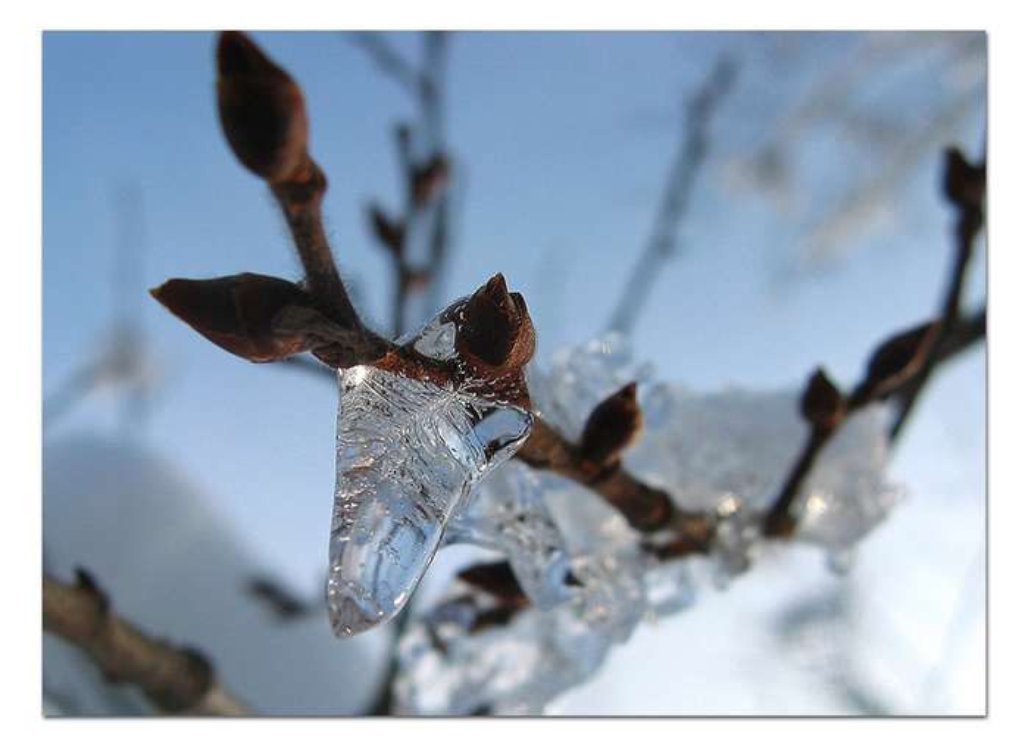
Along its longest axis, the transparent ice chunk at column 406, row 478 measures 1.8 cm.
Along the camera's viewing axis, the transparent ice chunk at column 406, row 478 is 5.1 cm out.
